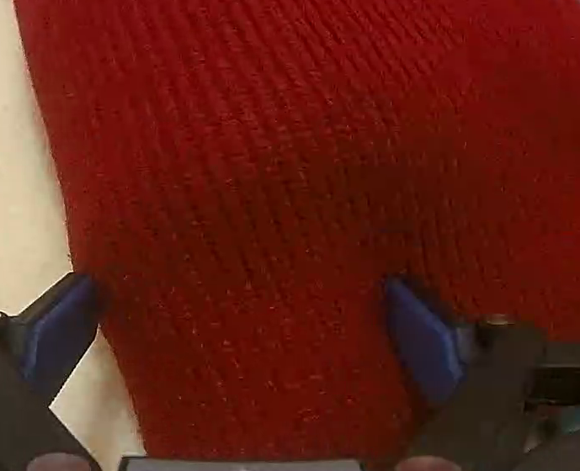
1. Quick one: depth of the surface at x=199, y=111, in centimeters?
15.7 centimeters
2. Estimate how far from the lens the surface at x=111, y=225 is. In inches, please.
5.9 inches
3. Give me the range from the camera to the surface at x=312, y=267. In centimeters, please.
15.4 centimeters
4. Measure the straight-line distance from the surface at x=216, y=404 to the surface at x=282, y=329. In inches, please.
0.9 inches
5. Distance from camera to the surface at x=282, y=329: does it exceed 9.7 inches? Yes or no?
No
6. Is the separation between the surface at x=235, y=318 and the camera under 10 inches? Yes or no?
Yes
